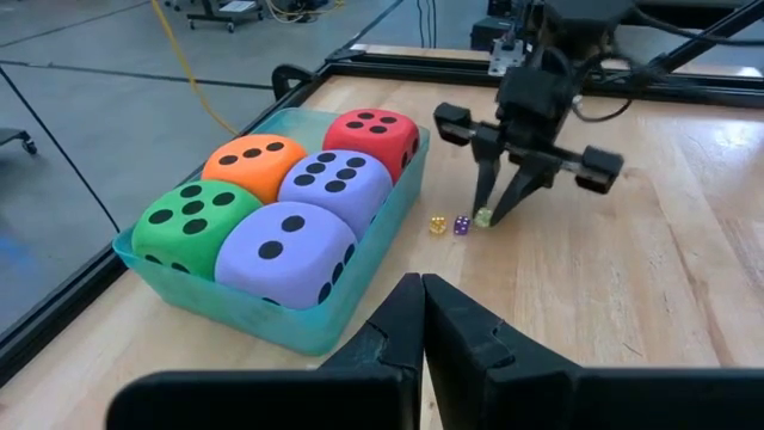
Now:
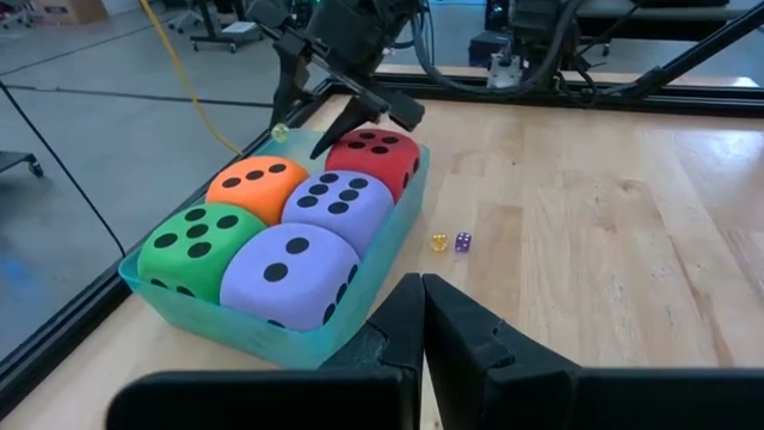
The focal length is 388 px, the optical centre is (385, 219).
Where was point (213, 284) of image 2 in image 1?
[208, 261]
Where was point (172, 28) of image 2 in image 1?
[168, 5]
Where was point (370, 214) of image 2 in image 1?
[368, 193]
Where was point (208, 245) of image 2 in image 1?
[204, 222]
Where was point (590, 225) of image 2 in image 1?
[589, 211]
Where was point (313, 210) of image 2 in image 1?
[310, 189]
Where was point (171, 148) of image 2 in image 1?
[167, 129]
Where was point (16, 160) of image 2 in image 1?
[9, 137]
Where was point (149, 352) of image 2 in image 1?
[144, 329]
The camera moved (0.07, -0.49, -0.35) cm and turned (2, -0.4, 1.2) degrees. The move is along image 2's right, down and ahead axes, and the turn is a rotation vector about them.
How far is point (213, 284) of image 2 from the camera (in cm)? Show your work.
Match in image 1: (208, 261)
Lens distortion: small
Without the rotation = (208, 261) rotated by (-2, 0.4, -1.2) degrees = (212, 278)
Parallax in y = 278 - 284 = -6 px, too small to triangulate
Depth by eye ≈ 27.0 cm
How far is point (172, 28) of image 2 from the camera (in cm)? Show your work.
Match in image 1: (168, 5)
Lens distortion: small
Without the rotation = (168, 5) rotated by (-2, 0.4, -1.2) degrees = (171, 28)
Parallax in x = 171 - 172 = -1 px, too small to triangulate
Depth by eye ≈ 456.2 cm
